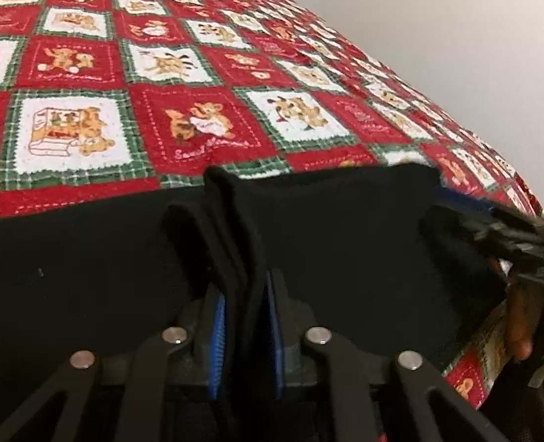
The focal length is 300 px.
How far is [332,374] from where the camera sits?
65mm

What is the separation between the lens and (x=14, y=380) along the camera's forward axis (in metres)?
0.061

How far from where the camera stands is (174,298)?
0.108m

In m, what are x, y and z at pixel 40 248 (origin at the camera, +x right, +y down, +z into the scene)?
(-0.089, 0.012, 0.091)

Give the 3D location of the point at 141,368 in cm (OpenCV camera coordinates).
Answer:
(-2.9, 3.5, 6.0)

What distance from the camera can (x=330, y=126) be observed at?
0.842 ft

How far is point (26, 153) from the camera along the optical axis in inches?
5.05

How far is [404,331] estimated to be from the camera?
0.489 feet

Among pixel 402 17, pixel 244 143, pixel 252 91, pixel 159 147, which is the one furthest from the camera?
pixel 402 17

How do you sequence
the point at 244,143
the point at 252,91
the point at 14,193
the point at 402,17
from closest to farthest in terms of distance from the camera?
the point at 14,193 → the point at 244,143 → the point at 252,91 → the point at 402,17

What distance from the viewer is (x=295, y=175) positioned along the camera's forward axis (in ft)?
0.582

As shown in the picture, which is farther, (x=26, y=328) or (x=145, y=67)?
(x=145, y=67)

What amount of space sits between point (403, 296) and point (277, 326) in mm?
106

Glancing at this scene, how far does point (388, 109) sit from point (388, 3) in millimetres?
1572

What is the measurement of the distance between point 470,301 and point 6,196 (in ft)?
0.972

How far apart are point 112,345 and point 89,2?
412mm

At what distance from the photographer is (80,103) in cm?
16.9

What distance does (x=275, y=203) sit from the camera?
0.479 feet

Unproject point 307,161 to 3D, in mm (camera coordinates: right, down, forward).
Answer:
(25, -43, 214)

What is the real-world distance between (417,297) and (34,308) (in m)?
0.192

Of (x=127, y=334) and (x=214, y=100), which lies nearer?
(x=127, y=334)

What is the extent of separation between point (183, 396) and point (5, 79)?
247 mm

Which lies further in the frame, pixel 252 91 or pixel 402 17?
pixel 402 17
